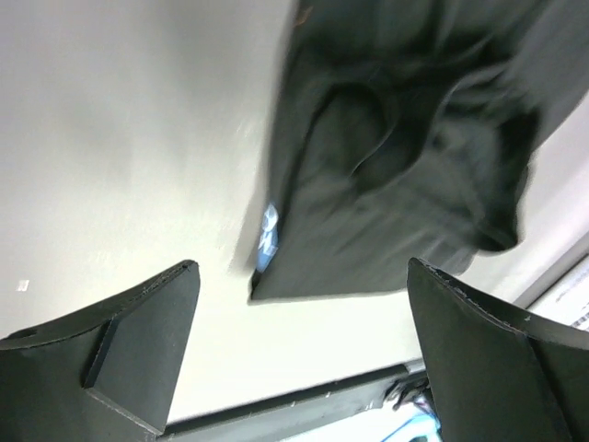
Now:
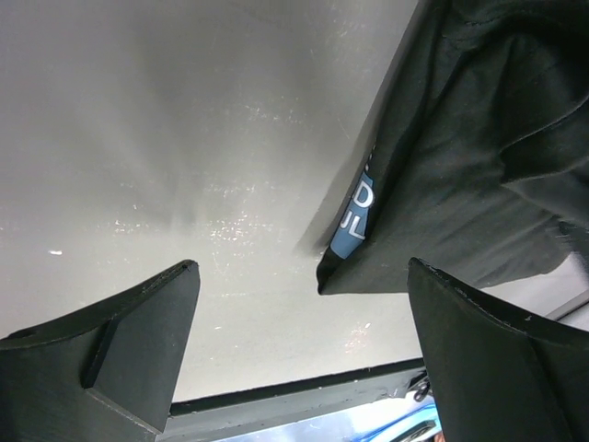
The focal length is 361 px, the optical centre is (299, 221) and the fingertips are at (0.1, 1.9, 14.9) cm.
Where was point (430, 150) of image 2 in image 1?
[305, 181]
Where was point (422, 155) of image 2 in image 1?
[300, 185]
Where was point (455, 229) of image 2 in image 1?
[346, 240]
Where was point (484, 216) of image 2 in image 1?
[370, 228]
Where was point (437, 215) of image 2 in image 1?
[326, 230]
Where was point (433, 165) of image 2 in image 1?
[310, 192]
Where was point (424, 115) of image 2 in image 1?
[297, 155]
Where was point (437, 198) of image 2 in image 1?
[321, 217]
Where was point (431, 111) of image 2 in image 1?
[300, 152]
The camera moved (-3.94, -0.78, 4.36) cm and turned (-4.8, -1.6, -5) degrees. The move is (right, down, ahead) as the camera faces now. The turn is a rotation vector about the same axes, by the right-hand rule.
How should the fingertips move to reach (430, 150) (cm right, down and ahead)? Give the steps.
Same point in image 1: (305, 181)
Lens distortion: small
Corrected for the turn = (305, 181) rotated by (4.8, 1.6, 5) degrees = (320, 151)
Shift in x = 320 - 430 = -110 px
Pixels from centre = 320 - 299 = 21 px
Depth = (focal length × move right - pixels from centre × move ahead) / shift = (361 × (-3.94) - 21 × 4.36) / (-110) = (-1422.34 - 91.56) / (-110) = -1513.9 / (-110) = 13.8 cm
Right of the camera = (x - centre x) × depth / focal length = (430 - 299) × 13.8 / 361 = 5.0 cm
Down from the camera = (y - centre y) × depth / focal length = (150 - 221) × 13.8 / 361 = -2.7 cm
Offset = (right, down, depth) - fingertips = (5.0, -2.7, 13.8) - (0.1, 1.9, 14.9) = (4.9, -4.6, -1.1) cm
Would closing now pinch that exact spot? no
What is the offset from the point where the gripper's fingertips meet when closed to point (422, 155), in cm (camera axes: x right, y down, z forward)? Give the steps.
Same point in image 1: (300, 185)
Lens distortion: small
Corrected for the turn = (300, 185) rotated by (4.8, 1.6, 5) degrees = (315, 155)
Shift in x = 315 - 422 = -107 px
Pixels from centre = 315 - 299 = 16 px
Depth = (focal length × move right - pixels from centre × move ahead) / shift = (361 × (-3.94) - 16 × 4.36) / (-107) = (-1422.34 - 69.76) / (-107) = -1492.1 / (-107) = 13.9 cm
Right of the camera = (x - centre x) × depth / focal length = (422 - 299) × 13.9 / 361 = 4.7 cm
Down from the camera = (y - centre y) × depth / focal length = (155 - 221) × 13.9 / 361 = -2.5 cm
Offset = (right, down, depth) - fingertips = (4.7, -2.5, 13.9) - (0.1, 1.9, 14.9) = (4.6, -4.4, -1.0) cm
Would closing now pinch that exact spot? no
